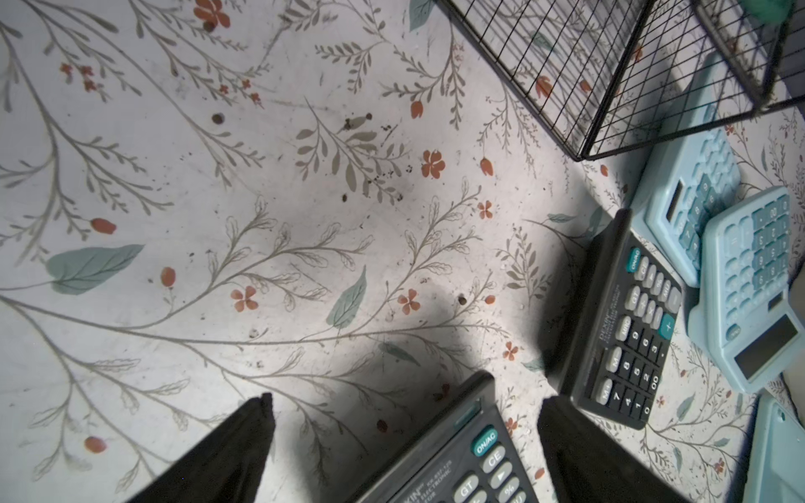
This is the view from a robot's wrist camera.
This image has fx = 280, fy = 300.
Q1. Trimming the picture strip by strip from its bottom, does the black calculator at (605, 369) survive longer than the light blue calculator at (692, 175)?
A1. no

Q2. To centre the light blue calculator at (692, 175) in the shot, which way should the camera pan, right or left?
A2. right

